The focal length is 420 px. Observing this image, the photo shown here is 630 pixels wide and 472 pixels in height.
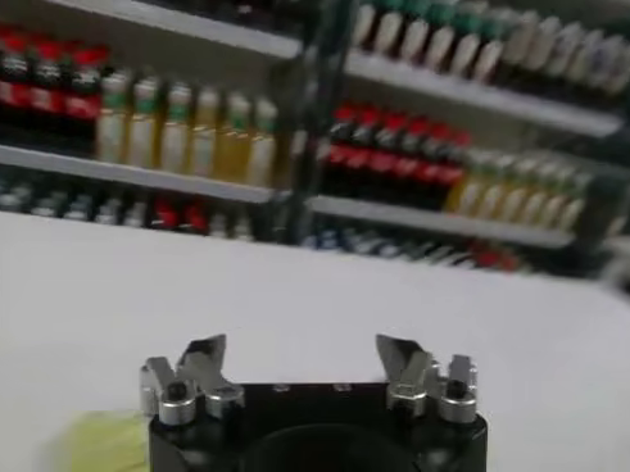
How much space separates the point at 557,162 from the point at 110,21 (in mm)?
1461

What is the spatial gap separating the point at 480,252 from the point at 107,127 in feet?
3.858

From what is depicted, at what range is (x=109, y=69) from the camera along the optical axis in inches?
39.74

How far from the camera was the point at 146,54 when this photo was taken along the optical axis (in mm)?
1181

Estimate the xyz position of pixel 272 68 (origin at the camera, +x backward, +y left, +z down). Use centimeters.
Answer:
(-126.0, 12.9, -49.8)

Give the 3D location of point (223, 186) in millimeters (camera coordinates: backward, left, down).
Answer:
(-1040, 228, -122)

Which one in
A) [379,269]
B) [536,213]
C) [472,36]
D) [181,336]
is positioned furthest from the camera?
[536,213]

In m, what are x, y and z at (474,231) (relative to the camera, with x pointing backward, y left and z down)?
(-1.297, -0.467, -0.013)

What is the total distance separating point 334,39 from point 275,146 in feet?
0.962

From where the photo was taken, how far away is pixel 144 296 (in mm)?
410

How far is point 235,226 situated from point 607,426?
37.89 inches

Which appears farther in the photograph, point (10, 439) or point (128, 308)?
point (128, 308)

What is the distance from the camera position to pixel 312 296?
500 mm

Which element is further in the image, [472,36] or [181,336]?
[472,36]

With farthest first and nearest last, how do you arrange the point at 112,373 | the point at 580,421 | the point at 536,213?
the point at 536,213
the point at 580,421
the point at 112,373

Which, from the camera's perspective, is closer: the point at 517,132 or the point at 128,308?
the point at 128,308

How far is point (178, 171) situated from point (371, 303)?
27.06 inches

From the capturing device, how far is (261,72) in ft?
4.166

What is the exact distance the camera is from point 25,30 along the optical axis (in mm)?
1023

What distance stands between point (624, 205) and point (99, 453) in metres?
1.474

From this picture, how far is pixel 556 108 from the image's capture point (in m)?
1.226

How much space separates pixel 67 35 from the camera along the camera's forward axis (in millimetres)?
1103

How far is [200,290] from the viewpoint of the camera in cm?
44.7
